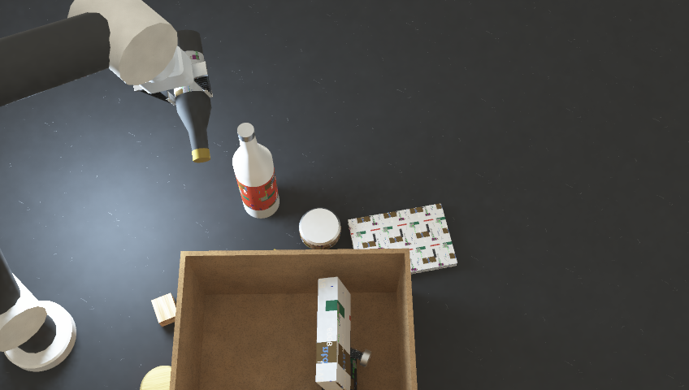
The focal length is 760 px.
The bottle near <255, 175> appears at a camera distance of 4.7 ft.
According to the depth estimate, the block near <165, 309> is 4.8 ft from the camera.
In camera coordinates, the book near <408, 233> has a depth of 5.1 ft.
